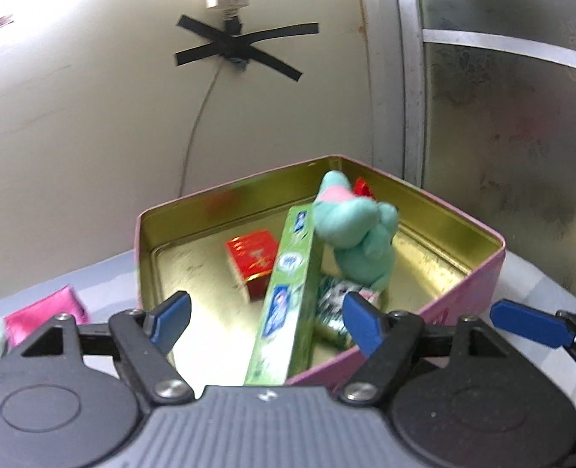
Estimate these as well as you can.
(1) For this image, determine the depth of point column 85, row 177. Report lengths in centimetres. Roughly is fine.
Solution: 37 centimetres
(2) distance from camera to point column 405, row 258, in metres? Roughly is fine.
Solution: 0.31 metres
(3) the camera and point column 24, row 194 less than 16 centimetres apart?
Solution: Nope
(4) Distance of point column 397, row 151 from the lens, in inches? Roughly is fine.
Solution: 21 inches
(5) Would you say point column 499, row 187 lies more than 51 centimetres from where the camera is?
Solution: Nope
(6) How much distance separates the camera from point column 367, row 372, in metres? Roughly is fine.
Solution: 0.07 metres
